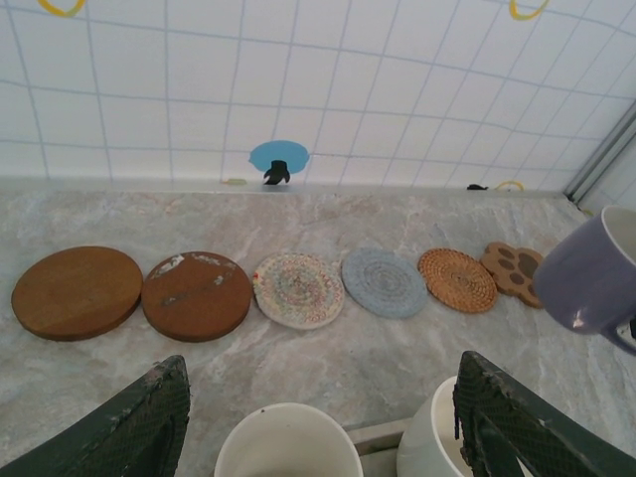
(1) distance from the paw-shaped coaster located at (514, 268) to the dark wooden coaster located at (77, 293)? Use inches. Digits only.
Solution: 21.2
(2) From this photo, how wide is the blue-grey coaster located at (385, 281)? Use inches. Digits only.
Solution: 4.4
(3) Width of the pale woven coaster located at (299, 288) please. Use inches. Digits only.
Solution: 4.0
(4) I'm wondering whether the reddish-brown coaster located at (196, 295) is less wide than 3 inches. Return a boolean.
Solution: False
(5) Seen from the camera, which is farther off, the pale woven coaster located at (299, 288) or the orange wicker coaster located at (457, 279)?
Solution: orange wicker coaster
